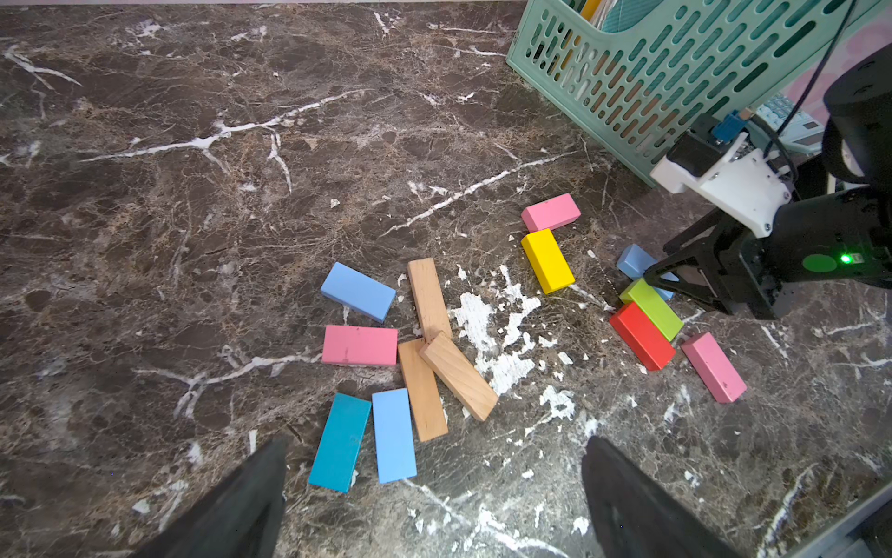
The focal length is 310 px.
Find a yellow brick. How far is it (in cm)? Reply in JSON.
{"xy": [540, 245], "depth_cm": 32.4}
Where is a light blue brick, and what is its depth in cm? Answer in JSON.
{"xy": [348, 287], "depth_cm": 27.8}
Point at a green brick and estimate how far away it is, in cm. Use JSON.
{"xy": [639, 293], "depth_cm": 32.5}
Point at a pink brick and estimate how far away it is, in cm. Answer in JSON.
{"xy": [713, 367], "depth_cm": 31.4}
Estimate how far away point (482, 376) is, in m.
0.264
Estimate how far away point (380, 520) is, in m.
0.236
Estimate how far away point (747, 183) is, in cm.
23.5
